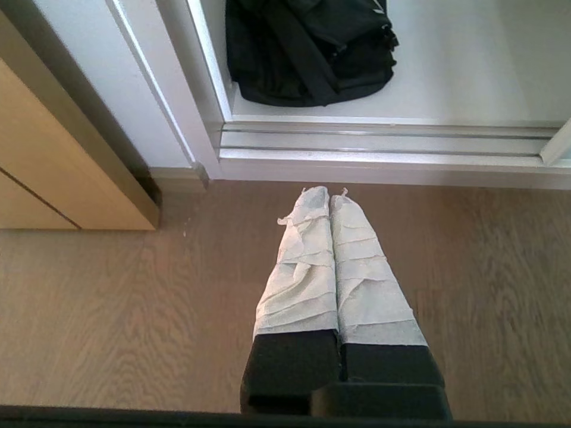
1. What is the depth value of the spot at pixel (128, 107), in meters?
About 0.603 meters
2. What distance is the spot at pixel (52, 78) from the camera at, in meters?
About 0.447 meters
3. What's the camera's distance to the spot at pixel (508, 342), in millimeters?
About 666 millimeters
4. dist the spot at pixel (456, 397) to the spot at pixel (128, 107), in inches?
About 27.9 inches
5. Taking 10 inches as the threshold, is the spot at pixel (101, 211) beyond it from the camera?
Yep
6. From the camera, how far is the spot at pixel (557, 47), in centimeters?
About 84.2 centimeters
